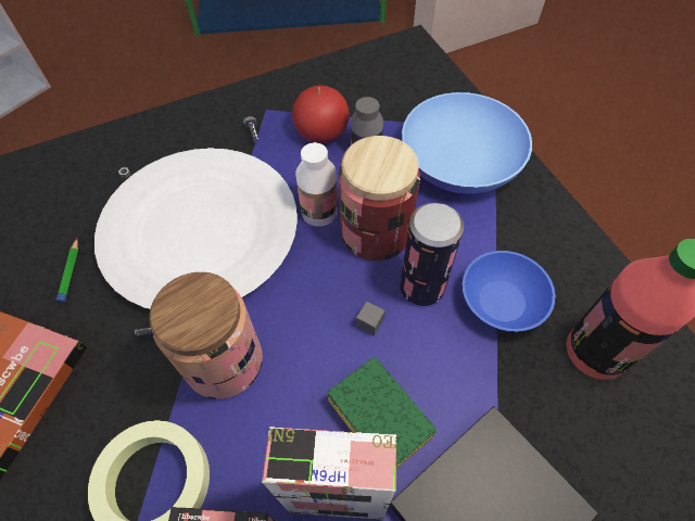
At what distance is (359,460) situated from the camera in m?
0.358

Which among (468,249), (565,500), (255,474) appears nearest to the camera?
(565,500)

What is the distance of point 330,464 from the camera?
1.170ft

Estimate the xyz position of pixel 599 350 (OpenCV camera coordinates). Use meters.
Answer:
(0.251, 0.089, 0.527)

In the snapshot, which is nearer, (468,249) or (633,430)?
(633,430)

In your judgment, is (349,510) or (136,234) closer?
(349,510)

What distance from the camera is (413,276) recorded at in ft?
1.860

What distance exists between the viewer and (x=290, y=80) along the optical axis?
0.824 metres

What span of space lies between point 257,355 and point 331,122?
32.8 cm

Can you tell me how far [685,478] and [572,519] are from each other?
134 millimetres

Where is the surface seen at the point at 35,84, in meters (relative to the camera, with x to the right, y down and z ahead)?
(-1.043, -0.589, 1.768)

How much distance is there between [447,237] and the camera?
50.6 centimetres

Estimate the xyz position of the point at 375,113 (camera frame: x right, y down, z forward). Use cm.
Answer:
(3.5, -18.5, 66.6)

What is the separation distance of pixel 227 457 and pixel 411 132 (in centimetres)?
46.7

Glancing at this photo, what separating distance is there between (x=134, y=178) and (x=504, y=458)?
56.1 centimetres

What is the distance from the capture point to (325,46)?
187.2 cm

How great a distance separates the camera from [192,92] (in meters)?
1.753

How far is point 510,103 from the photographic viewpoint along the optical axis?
5.614ft

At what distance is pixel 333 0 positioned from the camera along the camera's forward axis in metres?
1.989

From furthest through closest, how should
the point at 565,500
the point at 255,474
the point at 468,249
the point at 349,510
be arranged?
the point at 468,249
the point at 255,474
the point at 565,500
the point at 349,510

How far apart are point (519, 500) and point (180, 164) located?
1.869 feet

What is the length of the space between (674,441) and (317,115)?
55.0cm

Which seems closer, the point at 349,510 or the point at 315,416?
the point at 349,510
